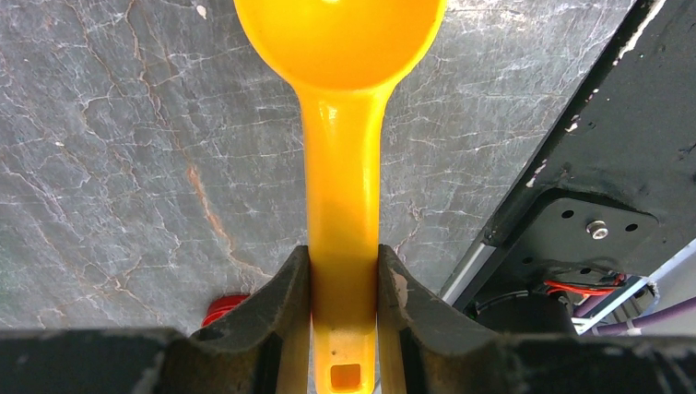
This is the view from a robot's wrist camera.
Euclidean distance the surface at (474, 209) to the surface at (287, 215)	11 cm
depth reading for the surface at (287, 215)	23 cm
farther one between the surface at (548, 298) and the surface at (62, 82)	the surface at (548, 298)
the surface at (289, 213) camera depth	23 cm
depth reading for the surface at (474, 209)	22 cm
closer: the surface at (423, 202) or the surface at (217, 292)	the surface at (423, 202)
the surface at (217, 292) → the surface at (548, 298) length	22 cm
